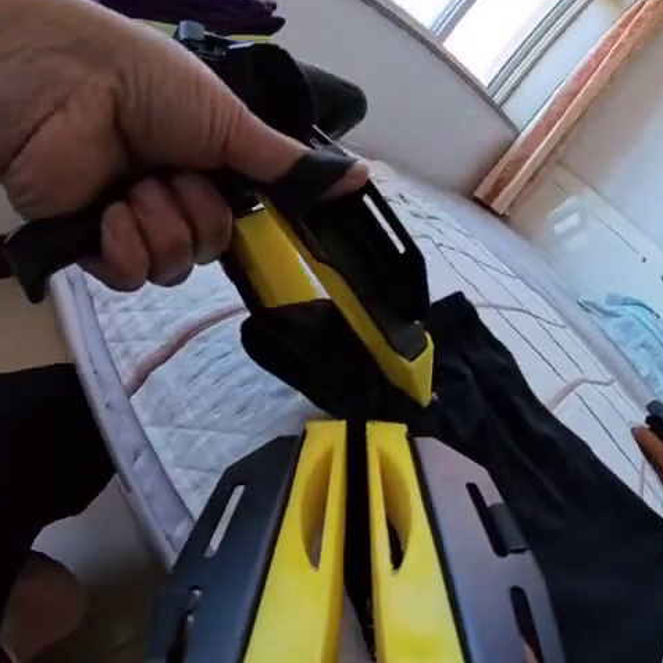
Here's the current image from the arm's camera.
farther item, the point at (166, 256) vs the point at (457, 266): The point at (457, 266).
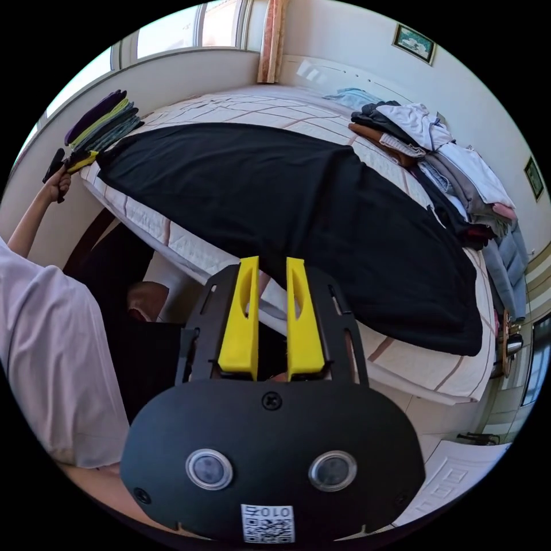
farther item, the point at (397, 245) vs the point at (357, 165): The point at (357, 165).
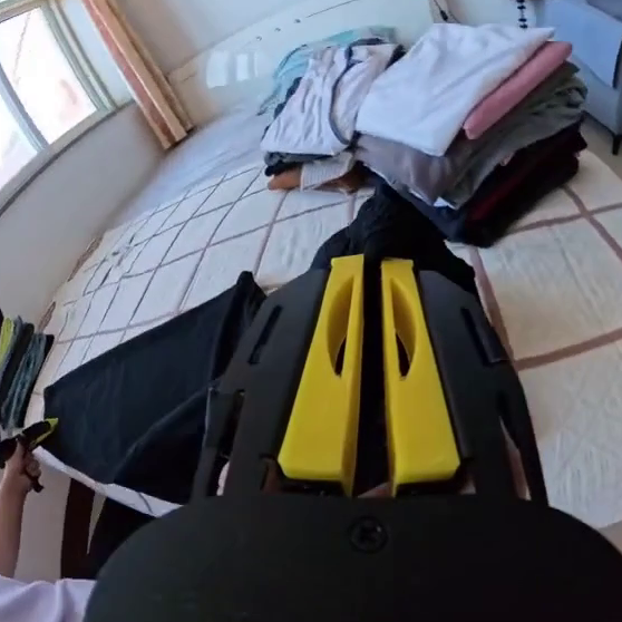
farther item, the point at (445, 38) vs the point at (109, 272): The point at (109, 272).
